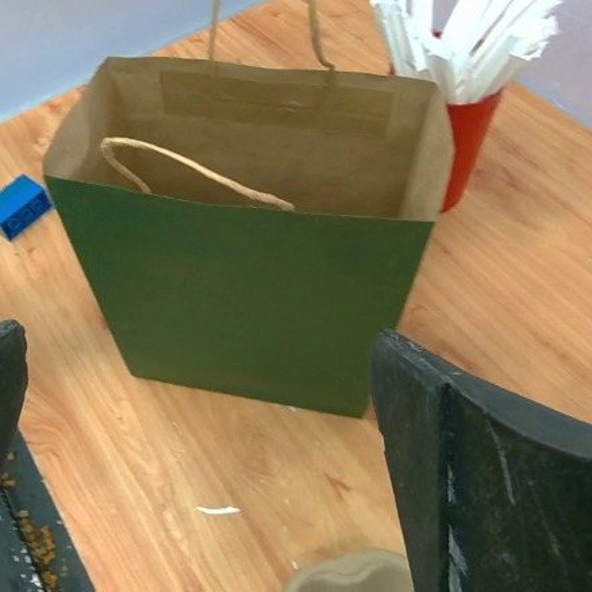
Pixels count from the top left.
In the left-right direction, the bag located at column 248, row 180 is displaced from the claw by 2.6 cm right.
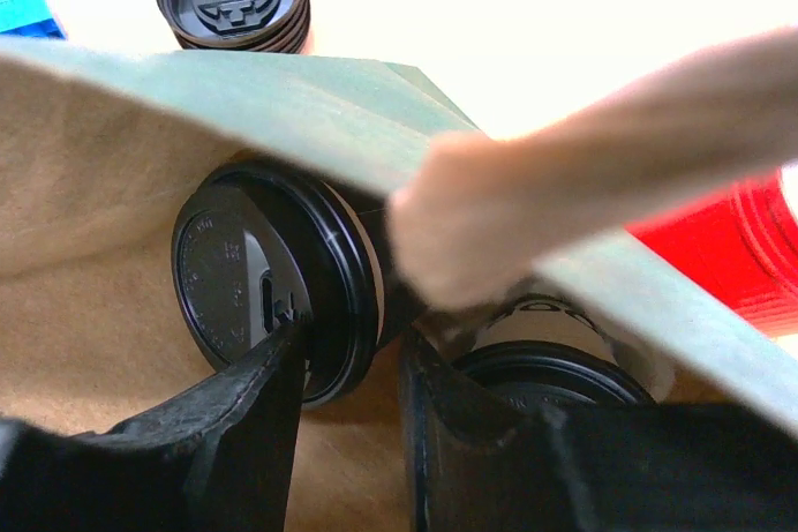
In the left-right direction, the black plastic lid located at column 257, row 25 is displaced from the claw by 6.5 cm left.
